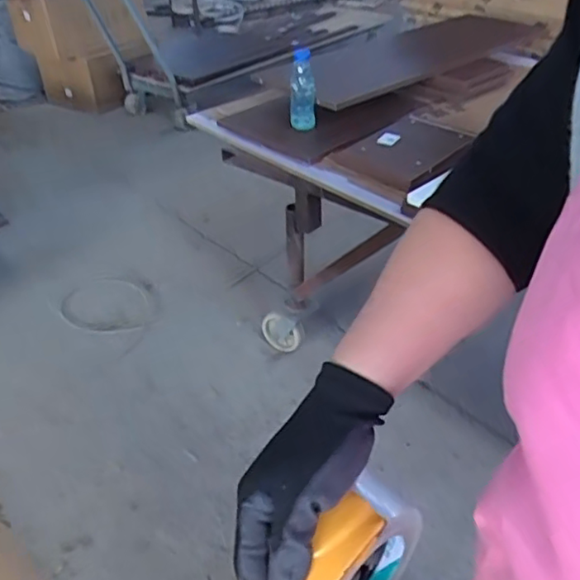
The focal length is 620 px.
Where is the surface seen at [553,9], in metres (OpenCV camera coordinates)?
(0.976, -1.041, 2.240)

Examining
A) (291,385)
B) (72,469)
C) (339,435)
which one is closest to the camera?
(339,435)

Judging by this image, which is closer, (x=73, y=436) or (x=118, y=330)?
(x=73, y=436)

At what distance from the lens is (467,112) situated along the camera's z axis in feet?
5.640

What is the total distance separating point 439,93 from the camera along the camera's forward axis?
5.887ft

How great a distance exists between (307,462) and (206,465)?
125.3 cm

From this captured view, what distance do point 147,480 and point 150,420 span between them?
0.175m

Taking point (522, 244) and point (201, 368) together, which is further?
point (201, 368)

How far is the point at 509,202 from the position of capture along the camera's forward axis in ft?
1.282

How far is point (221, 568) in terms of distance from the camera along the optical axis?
1.325m

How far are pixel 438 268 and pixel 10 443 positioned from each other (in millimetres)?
1413

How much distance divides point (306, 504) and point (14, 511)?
1.260 meters

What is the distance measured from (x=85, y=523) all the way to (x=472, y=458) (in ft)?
2.992

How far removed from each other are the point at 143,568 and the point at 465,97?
58.62 inches

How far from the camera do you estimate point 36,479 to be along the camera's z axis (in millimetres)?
1461

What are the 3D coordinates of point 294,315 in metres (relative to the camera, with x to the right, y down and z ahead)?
(0.013, 0.070, 1.721)

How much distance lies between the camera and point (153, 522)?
56.16 inches

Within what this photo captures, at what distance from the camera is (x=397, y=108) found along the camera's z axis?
170.3 centimetres

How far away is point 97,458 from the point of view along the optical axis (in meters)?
1.530

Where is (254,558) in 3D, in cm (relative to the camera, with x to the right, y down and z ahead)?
(-2.1, 15.8, 36.8)

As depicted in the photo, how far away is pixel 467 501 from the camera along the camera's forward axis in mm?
1424

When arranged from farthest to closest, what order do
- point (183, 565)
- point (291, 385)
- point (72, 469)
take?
point (291, 385)
point (72, 469)
point (183, 565)

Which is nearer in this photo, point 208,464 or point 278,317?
point 208,464
